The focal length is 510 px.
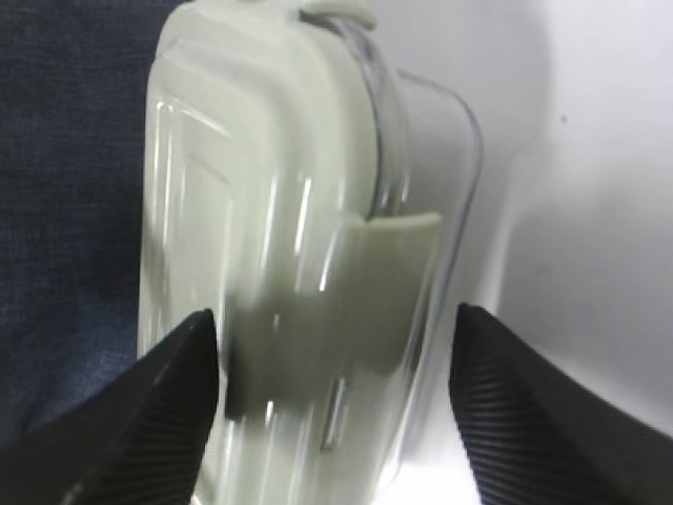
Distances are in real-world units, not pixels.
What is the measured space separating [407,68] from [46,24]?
0.152 metres

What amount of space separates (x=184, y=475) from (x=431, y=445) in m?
0.094

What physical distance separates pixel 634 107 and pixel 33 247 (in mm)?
210

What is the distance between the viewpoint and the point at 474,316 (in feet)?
0.358

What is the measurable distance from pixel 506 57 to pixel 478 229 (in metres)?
0.046

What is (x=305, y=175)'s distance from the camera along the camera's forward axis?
91mm

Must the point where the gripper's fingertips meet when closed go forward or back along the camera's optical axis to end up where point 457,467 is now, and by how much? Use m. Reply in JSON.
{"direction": "forward", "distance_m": 0.037}

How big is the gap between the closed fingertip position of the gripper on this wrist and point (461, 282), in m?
0.049

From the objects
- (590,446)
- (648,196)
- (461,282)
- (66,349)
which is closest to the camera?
(590,446)

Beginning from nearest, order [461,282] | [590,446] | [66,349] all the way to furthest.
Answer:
[590,446], [461,282], [66,349]

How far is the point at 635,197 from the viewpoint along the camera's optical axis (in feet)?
0.363

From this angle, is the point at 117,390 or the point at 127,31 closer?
the point at 117,390

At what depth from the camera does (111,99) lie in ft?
0.727

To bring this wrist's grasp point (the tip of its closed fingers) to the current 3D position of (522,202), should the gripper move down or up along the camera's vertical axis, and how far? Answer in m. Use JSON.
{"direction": "up", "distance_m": 0.033}

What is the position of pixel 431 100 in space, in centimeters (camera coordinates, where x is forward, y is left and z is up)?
(14.9, -2.7, 3.8)

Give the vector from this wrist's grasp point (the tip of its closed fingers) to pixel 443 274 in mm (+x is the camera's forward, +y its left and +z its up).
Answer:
(33, -32, 13)

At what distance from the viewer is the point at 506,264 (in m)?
0.138

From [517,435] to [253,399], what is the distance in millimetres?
52

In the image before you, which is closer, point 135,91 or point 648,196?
point 648,196

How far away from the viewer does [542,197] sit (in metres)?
0.128

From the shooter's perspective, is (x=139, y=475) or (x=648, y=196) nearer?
(x=139, y=475)

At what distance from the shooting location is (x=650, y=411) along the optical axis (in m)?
0.111

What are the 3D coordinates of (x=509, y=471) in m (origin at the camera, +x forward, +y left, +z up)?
(0.087, -0.029, -0.040)

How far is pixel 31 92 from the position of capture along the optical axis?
205mm

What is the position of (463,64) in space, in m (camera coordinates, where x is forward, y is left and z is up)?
(0.144, -0.034, 0.047)

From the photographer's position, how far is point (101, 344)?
0.231 metres

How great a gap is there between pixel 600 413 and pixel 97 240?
0.666 feet
